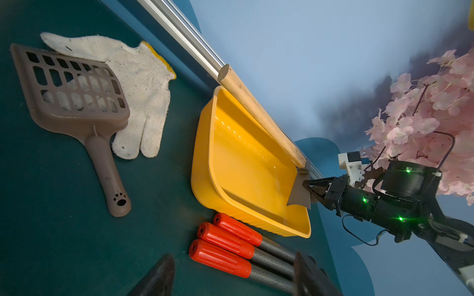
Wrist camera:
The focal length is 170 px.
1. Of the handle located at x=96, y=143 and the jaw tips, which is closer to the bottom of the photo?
the jaw tips
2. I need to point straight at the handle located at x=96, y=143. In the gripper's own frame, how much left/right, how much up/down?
left: 5.9 in, up: 0.9 in
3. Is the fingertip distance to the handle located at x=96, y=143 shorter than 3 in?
no
